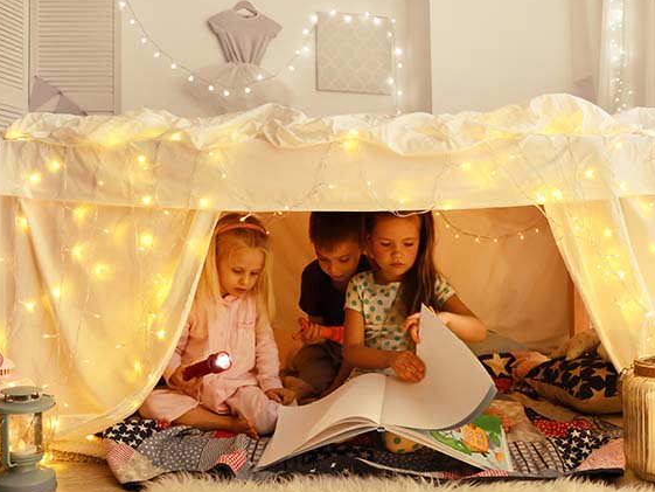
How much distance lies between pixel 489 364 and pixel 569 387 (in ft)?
1.13

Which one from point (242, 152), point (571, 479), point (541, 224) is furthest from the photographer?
point (541, 224)

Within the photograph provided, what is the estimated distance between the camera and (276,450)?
1.34 meters

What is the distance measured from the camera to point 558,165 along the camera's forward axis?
1499 mm

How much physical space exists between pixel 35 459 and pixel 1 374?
23 centimetres

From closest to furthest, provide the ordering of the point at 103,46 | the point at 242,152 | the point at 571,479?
the point at 571,479
the point at 242,152
the point at 103,46

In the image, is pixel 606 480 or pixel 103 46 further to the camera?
pixel 103 46

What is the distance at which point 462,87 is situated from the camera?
4.25m

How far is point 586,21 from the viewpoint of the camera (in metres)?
4.15

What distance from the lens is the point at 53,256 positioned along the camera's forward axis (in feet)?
5.14

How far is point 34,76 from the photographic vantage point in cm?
395

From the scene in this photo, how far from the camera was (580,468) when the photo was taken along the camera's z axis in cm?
130

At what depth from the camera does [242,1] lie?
162 inches

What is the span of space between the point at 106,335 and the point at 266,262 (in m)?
0.42

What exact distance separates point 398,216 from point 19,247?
82cm

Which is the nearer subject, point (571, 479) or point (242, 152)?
point (571, 479)

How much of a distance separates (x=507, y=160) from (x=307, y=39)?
2.95m

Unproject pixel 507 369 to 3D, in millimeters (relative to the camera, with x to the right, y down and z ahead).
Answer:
(500, 344, 1996)

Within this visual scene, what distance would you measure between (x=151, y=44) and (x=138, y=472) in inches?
123

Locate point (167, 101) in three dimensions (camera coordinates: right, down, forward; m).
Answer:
(-0.88, -0.79, 4.02)

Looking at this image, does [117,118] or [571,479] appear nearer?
[571,479]

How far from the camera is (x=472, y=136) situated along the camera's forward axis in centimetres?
148

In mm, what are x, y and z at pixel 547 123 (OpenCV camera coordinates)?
(457, -255, 1506)
